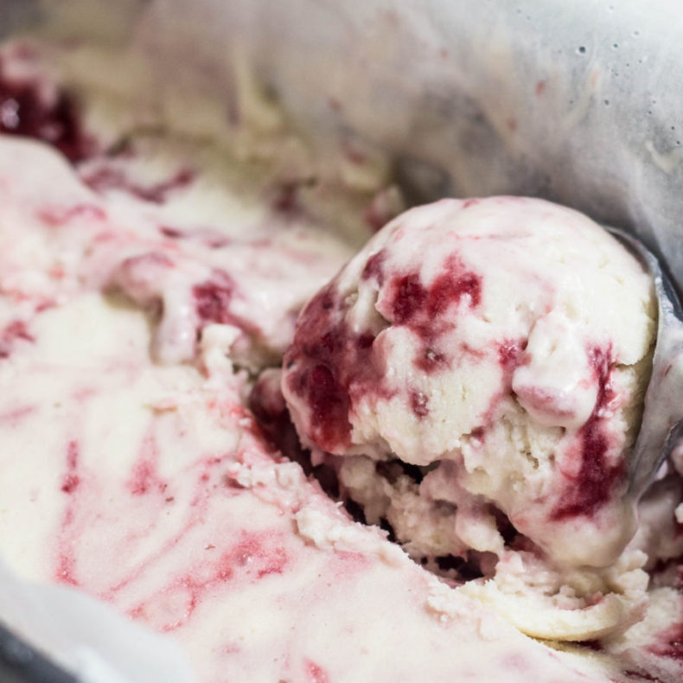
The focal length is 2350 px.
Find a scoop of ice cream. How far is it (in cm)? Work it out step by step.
Location: (482, 382)
Edges: (426, 205), (579, 600)
Span in the image = √((579 − 426)² + (600 − 205)²) = 424 px
True span ≈ 5.7 cm
Depth = focal length × true span / span in the image = 2350 × 5.7 / 424 = 31.6 cm
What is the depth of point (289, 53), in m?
0.38
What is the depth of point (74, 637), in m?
0.27
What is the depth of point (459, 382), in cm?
31.2
